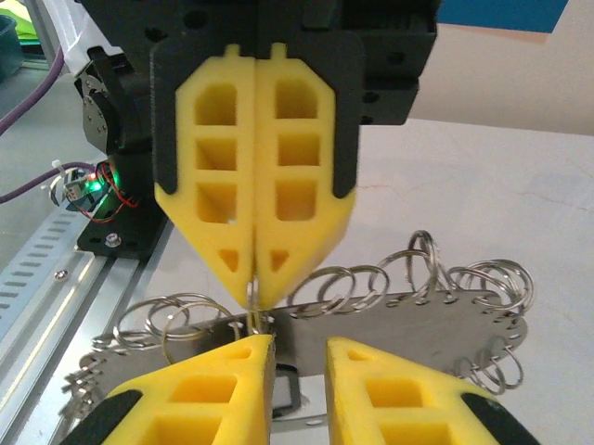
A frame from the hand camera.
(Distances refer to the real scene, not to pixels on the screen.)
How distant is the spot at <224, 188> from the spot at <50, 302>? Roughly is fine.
29 centimetres
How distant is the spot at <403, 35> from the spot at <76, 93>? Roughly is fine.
61 centimetres
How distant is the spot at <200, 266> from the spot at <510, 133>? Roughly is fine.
53 centimetres
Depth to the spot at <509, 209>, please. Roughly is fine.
43 centimetres
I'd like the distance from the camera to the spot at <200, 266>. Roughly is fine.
34 centimetres
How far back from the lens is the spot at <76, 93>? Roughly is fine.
57 centimetres
